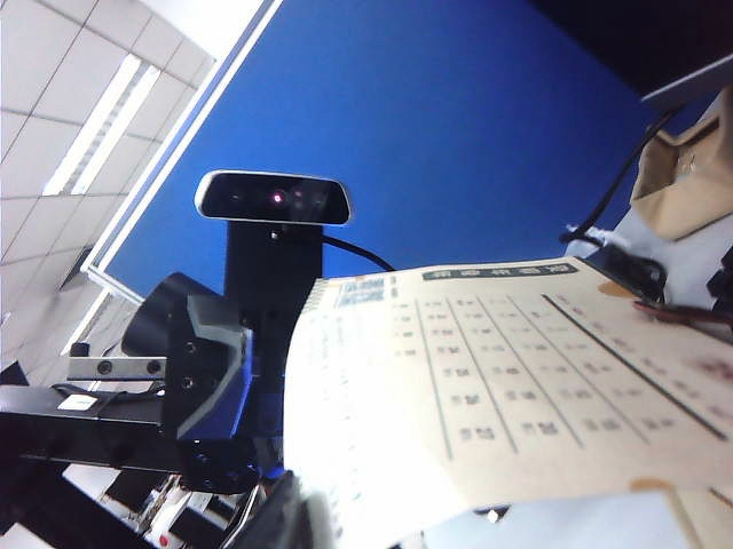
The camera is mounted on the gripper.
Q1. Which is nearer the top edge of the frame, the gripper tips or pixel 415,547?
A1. The gripper tips are closer to the top edge than pixel 415,547.

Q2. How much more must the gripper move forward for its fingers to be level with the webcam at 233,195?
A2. It's 17.1 centimetres.

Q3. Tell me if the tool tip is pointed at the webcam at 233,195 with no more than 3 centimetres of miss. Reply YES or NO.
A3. NO.

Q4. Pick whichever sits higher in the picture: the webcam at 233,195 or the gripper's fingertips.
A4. The webcam at 233,195 is higher in the picture.

